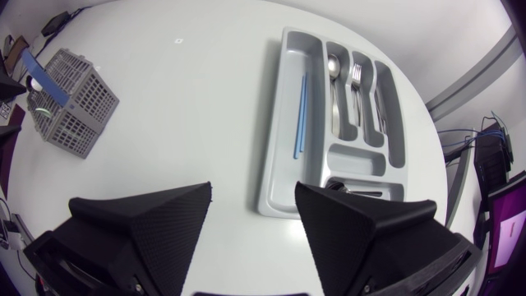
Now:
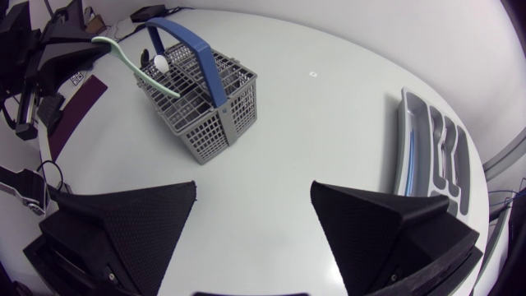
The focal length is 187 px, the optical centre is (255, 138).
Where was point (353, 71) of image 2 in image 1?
[230, 24]
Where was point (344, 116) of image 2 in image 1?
[207, 73]
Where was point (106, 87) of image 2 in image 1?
[24, 112]
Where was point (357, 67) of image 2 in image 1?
[236, 19]
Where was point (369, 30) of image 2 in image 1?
out of view
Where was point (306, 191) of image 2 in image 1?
[164, 164]
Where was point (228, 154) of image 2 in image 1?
[101, 142]
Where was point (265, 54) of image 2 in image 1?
[138, 33]
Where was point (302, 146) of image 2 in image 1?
[158, 117]
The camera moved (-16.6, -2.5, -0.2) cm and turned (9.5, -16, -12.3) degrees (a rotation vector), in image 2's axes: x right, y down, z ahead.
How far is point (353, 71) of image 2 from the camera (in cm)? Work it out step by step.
Same point in image 1: (230, 24)
Lens distortion: too large to triangulate
Depth by eye: about 45.2 cm
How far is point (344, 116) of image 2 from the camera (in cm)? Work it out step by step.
Same point in image 1: (207, 73)
Lens distortion: too large to triangulate
Depth by eye: about 37.4 cm
